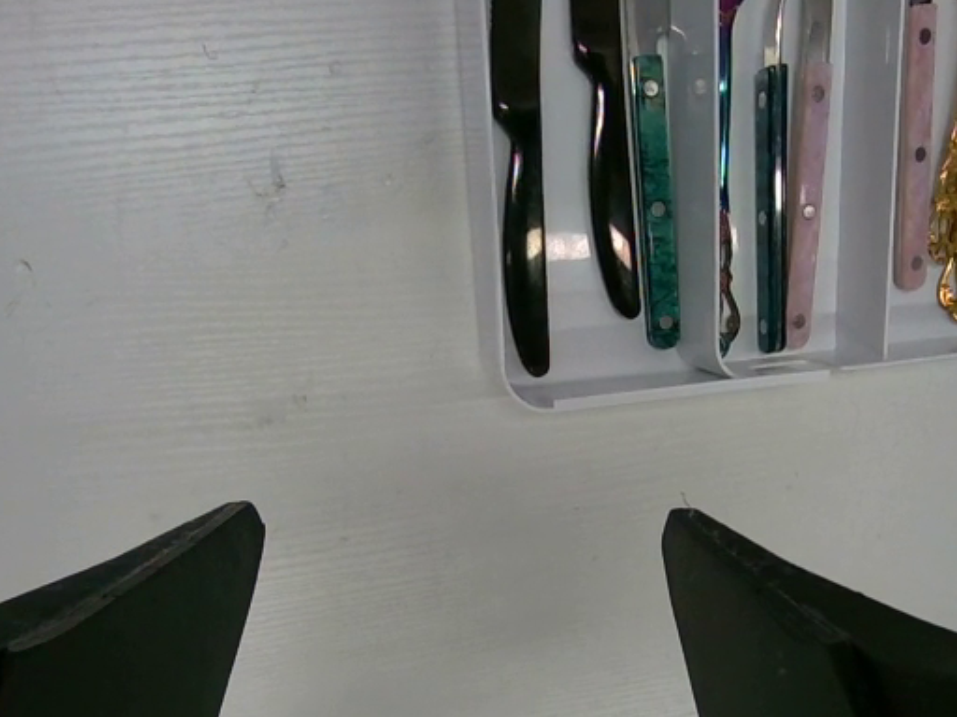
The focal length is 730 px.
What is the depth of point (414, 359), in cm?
29.8
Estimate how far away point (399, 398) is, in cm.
30.0
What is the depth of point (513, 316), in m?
0.294
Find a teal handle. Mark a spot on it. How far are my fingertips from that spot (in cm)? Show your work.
Where the fingertips would meet: at (462, 520), depth ≈ 14.9 cm
Teal handle: at (657, 230), depth ≈ 29.5 cm
Forward = object depth − fingertip depth = 29.5 − 14.9 = 14.6 cm
Right of the fingertips ≈ 7.3 cm
Down from the fingertips ≈ -10.1 cm
Straight-line distance = √(forward² + right² + down²) = √(14.6² + 7.3² + (-10.1)²) = 19.2 cm
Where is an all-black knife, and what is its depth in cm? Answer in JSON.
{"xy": [524, 206], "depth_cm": 28.5}
